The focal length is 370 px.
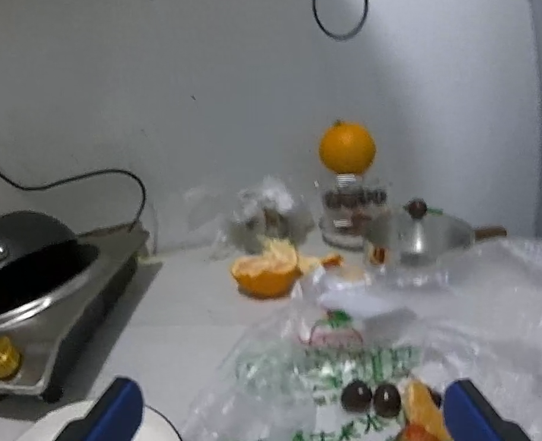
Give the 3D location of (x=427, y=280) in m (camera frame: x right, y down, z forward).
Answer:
(0.128, 0.046, 0.276)

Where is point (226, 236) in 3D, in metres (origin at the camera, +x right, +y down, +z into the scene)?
(-0.082, 0.029, 0.670)

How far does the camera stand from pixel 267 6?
631 mm

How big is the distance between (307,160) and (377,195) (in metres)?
0.182

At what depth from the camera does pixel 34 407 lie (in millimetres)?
306

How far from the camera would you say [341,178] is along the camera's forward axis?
60.5 cm

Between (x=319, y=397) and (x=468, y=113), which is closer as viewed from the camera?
(x=319, y=397)

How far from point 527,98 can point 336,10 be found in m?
0.516

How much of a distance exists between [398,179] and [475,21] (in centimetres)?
44.3

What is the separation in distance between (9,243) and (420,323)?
1.838 ft

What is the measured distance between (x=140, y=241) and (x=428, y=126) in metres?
0.615

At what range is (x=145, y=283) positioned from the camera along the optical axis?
0.598 meters

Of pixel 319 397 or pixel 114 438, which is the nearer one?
pixel 114 438

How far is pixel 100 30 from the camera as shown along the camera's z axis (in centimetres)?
60.8

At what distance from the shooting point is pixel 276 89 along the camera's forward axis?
678mm

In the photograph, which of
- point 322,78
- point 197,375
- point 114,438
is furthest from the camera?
point 322,78

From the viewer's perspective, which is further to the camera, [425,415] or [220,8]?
[220,8]

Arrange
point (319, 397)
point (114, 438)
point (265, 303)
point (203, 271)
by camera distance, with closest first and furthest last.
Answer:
point (114, 438) < point (319, 397) < point (265, 303) < point (203, 271)

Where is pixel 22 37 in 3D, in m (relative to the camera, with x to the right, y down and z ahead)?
(-0.537, -0.426, 0.582)

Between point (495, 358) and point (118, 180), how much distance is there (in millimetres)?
693

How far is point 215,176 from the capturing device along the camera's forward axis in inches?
28.00

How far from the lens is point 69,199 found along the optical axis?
2.244ft

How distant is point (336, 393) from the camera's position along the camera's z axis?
297 mm
